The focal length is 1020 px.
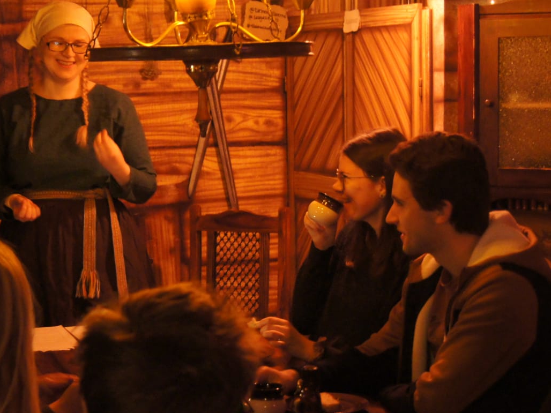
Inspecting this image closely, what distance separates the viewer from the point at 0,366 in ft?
5.48

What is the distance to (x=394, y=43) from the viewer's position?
419cm

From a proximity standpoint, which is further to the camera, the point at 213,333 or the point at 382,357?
the point at 382,357

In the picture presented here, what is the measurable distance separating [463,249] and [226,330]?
4.36 ft

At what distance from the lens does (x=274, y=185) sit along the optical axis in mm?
5450

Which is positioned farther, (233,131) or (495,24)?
(233,131)

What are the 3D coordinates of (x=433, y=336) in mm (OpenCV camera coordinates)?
(396, 326, 2570)

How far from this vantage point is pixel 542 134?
10.9 ft

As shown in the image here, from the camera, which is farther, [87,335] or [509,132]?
[509,132]

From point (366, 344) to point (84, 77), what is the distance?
175cm

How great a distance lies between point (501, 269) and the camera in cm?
232

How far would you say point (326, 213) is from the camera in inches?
134

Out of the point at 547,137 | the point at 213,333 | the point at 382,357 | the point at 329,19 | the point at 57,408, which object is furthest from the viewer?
the point at 329,19

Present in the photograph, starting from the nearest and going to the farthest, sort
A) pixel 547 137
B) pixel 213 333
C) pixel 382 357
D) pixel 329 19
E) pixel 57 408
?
pixel 213 333 → pixel 57 408 → pixel 382 357 → pixel 547 137 → pixel 329 19

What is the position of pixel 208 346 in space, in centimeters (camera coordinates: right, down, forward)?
(-8, 17, 126)

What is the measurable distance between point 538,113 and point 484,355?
1.31 meters

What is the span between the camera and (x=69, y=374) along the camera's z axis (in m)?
2.71

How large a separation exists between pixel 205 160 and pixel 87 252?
5.21 ft

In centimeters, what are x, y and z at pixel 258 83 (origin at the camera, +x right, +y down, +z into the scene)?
(-9, -64, 538)

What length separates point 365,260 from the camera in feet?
10.6

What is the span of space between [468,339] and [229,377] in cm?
109

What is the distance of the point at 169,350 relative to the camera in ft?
4.06

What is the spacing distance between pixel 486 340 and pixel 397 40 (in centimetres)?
214
